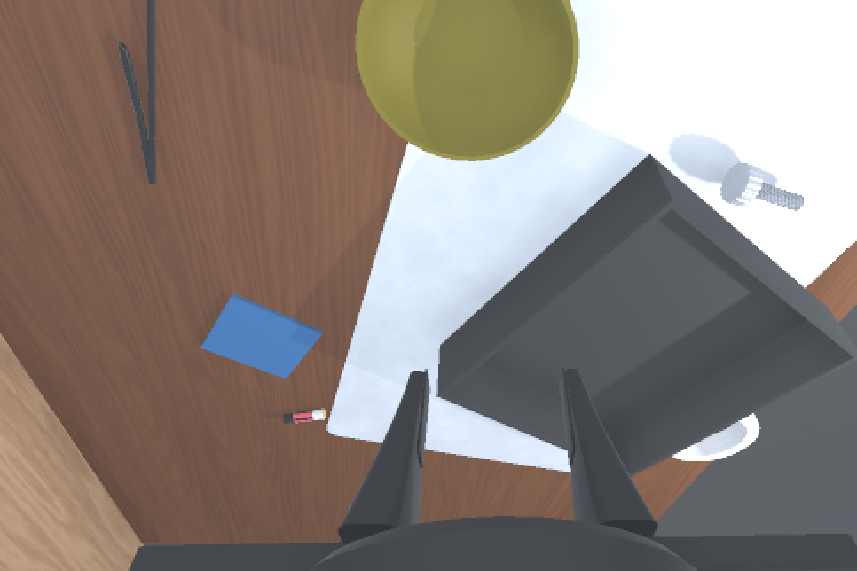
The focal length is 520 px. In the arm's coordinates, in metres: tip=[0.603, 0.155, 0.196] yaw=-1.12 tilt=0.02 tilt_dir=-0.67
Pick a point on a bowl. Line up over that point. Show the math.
Bowl: pixel (467, 55)
Where the gripper would land: (481, 55)
Error right in the image ≈ -0.008 m
Error up in the image ≈ -0.001 m
Image right, in the arm's axes = (cos(yaw), sin(yaw)) = (cos(-1.12), sin(-1.12)) = (0.436, -0.900)
Image up, in the arm's axes = (-sin(yaw), cos(yaw)) = (0.900, 0.436)
Move = error right × image right + error up × image up = -0.008 × (0.436, -0.900) + (-0.001) × (0.900, 0.436) = (-0.004, 0.007) m
Target = tip + move = (0.603, 0.155) + (-0.004, 0.007) = (0.599, 0.162) m
Distance to move = √((-0.004)² + 0.007²) = 0.008 m
Lined up to begin with (within 0.02 m)? 0.008 < 0.02, so yes
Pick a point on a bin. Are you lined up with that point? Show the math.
Bin: pixel (643, 327)
Where the gripper would land: (481, 55)
Error right in the image ≈ 0.143 m
Error up in the image ≈ -0.244 m
Image right, in the arm's axes = (cos(yaw), sin(yaw)) = (cos(-1.12), sin(-1.12)) = (0.436, -0.900)
Image up, in the arm's axes = (-sin(yaw), cos(yaw)) = (0.900, 0.436)
Move = error right × image right + error up × image up = 0.143 × (0.436, -0.900) + (-0.244) × (0.900, 0.436) = (-0.157, -0.235) m
Target = tip + move = (0.603, 0.155) + (-0.157, -0.235) = (0.446, -0.080) m
Distance to move = √((-0.157)² + (-0.235)²) = 0.283 m
Lined up (within 0.02 m)? 0.283 ≥ 0.02, so no
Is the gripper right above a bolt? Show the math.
Bolt: pixel (751, 187)
Where the gripper would land: (481, 55)
Error right in the image ≈ 0.179 m
Error up in the image ≈ -0.080 m
Image right, in the arm's axes = (cos(yaw), sin(yaw)) = (cos(-1.12), sin(-1.12)) = (0.436, -0.900)
Image up, in the arm's axes = (-sin(yaw), cos(yaw)) = (0.900, 0.436)
Move = error right × image right + error up × image up = 0.179 × (0.436, -0.900) + (-0.080) × (0.900, 0.436) = (0.006, -0.196) m
Target = tip + move = (0.603, 0.155) + (0.006, -0.196) = (0.609, -0.041) m
Distance to move = √(0.006² + (-0.196)²) = 0.196 m
Lined up (within 0.02 m)? 0.196 ≥ 0.02, so no
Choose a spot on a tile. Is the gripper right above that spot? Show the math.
Tile: pixel (259, 337)
Where the gripper would land: (481, 55)
Error right in the image ≈ -0.204 m
Error up in the image ≈ -0.243 m
Image right, in the arm's axes = (cos(yaw), sin(yaw)) = (cos(-1.12), sin(-1.12)) = (0.436, -0.900)
Image up, in the arm's axes = (-sin(yaw), cos(yaw)) = (0.900, 0.436)
Move = error right × image right + error up × image up = -0.204 × (0.436, -0.900) + (-0.243) × (0.900, 0.436) = (-0.308, 0.078) m
Target = tip + move = (0.603, 0.155) + (-0.308, 0.078) = (0.295, 0.233) m
Distance to move = √((-0.308)² + 0.078²) = 0.318 m
Lined up (within 0.02 m)? 0.318 ≥ 0.02, so no
